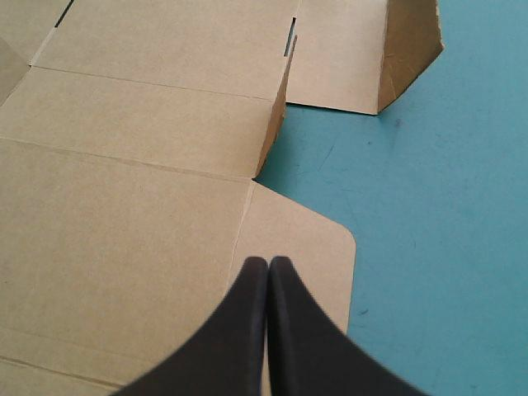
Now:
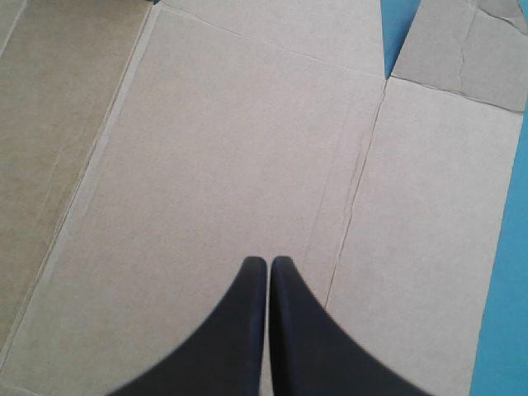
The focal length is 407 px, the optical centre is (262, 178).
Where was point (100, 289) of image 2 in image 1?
[152, 272]
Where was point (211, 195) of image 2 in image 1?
[240, 204]
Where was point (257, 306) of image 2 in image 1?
on the gripper
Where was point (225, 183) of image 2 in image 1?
[251, 195]
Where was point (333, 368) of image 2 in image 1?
on the gripper
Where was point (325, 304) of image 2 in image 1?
[330, 285]
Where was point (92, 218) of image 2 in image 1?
[150, 220]
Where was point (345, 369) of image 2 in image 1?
on the gripper
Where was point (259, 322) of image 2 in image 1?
on the gripper
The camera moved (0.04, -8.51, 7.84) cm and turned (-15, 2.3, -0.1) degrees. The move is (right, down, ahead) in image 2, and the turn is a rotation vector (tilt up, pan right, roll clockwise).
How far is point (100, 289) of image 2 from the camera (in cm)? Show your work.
Match in image 1: (152, 272)
Lens distortion: small
Corrected for the turn = (152, 272) rotated by (15, -2.3, 0.1) degrees = (137, 164)
Parallax in y = 164 - 289 = -125 px
Pixels from centre = 164 - 178 = -14 px
Depth = (focal length * move down - pixels from centre * move ahead) / parallax = (407 * (-8.51) - (-14) * 7.84) / (-125) = (-3463.57 - (-109.76)) / (-125) = -3353.81 / (-125) = 26.8 cm
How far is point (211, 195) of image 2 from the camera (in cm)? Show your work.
Match in image 1: (240, 204)
Lens distortion: small
Corrected for the turn = (240, 204) rotated by (15, -2.3, 0.1) degrees = (223, 96)
Parallax in y = 96 - 195 = -99 px
Pixels from centre = 96 - 178 = -82 px
Depth = (focal length * move down - pixels from centre * move ahead) / parallax = (407 * (-8.51) - (-82) * 7.84) / (-99) = (-3463.57 - (-642.88)) / (-99) = -2820.69 / (-99) = 28.5 cm
